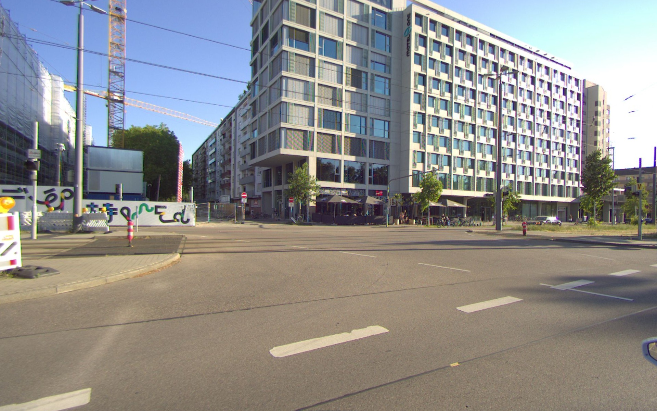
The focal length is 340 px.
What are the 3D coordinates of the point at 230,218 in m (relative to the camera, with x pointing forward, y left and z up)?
(38.84, 11.55, -1.13)

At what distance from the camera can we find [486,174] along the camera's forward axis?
5897cm

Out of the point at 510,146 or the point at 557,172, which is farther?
the point at 557,172

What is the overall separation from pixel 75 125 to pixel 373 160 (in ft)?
120

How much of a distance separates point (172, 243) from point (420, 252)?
28.2 feet

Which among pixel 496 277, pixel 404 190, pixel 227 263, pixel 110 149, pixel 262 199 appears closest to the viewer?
pixel 496 277

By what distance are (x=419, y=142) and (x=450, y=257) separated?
43497 mm

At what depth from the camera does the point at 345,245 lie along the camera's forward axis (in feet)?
40.8

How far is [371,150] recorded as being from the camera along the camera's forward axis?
4912 cm

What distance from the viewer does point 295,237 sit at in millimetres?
15332

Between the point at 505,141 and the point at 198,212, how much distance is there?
5353 centimetres

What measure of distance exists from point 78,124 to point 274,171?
124ft

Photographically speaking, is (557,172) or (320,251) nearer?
(320,251)

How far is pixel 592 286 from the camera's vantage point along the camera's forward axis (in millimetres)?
6627

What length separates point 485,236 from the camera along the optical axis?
1761 cm

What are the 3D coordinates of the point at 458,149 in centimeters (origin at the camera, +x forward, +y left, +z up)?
(5510, -2079, 920)

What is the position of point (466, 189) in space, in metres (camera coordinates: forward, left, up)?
(56.03, -22.49, 2.92)

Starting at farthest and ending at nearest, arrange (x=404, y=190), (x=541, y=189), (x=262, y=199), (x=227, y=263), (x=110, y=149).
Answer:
(x=541, y=189) > (x=262, y=199) > (x=404, y=190) > (x=110, y=149) > (x=227, y=263)

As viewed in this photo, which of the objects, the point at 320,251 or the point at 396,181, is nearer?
the point at 320,251

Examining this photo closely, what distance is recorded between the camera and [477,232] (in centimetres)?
2019

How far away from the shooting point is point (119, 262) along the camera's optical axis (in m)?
7.05

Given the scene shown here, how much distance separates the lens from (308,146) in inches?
1728

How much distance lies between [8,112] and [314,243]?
149ft
